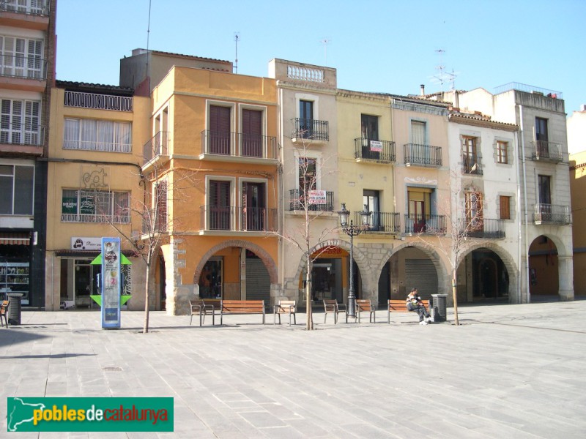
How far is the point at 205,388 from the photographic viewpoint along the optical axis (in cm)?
893

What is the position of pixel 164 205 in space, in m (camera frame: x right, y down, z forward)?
(-5.66, -0.63, 25.73)

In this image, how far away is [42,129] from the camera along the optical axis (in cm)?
2627

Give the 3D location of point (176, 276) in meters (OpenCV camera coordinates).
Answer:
(-4.86, 2.41, 24.44)

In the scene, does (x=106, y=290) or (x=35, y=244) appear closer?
(x=106, y=290)

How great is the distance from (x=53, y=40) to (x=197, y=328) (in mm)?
16603

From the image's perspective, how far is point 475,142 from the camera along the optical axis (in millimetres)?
32281

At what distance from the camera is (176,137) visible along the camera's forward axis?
24984 mm

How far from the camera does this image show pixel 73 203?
88.2 feet

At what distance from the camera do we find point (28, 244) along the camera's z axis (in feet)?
84.7

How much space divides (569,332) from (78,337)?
14.0 metres

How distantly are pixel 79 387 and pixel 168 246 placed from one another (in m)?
16.5

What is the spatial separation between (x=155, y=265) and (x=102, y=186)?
454 cm

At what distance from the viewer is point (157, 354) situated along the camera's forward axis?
1250 centimetres

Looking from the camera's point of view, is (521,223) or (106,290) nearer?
(106,290)

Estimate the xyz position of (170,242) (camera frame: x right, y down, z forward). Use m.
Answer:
(-5.24, 0.98, 24.94)

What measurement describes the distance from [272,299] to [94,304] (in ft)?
28.4

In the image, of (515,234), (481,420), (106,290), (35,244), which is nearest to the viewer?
(481,420)

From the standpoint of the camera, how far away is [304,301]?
98.3 ft

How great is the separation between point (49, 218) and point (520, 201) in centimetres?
2474

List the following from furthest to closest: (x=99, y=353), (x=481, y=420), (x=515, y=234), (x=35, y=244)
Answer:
(x=515, y=234) > (x=35, y=244) > (x=99, y=353) > (x=481, y=420)

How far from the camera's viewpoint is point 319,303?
30984 millimetres

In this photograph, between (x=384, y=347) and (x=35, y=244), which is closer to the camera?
(x=384, y=347)
